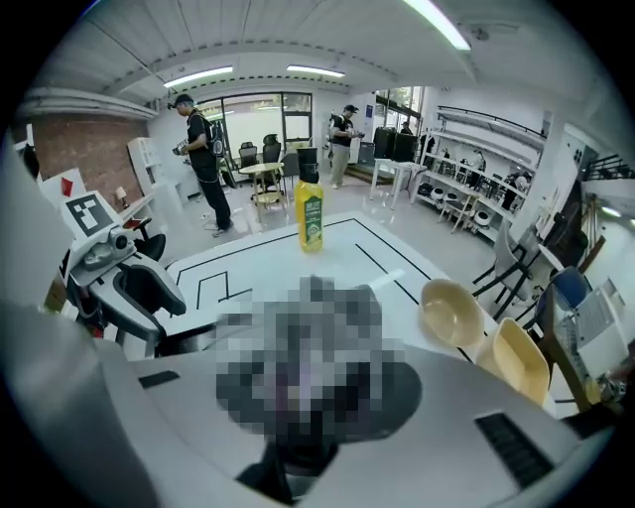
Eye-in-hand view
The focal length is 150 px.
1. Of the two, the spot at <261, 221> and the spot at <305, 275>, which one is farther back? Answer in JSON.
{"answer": "spot at <261, 221>"}
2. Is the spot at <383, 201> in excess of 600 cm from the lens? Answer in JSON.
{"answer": false}
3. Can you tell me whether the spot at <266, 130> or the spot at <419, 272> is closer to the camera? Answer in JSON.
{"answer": "spot at <419, 272>"}
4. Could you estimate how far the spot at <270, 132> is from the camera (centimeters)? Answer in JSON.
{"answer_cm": 365}
